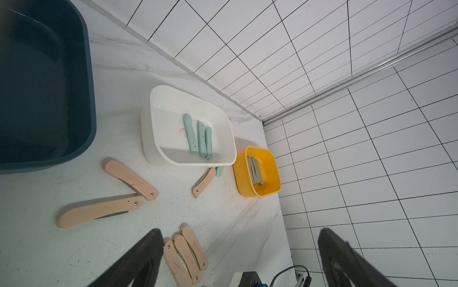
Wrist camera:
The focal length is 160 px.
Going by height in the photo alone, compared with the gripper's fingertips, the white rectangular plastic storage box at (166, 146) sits higher.
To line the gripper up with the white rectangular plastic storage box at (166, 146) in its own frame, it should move 15.9 centimetres to the left and 8.0 centimetres down.
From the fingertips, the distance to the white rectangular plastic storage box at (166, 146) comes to 31.2 centimetres.
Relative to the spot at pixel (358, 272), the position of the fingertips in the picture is higher.
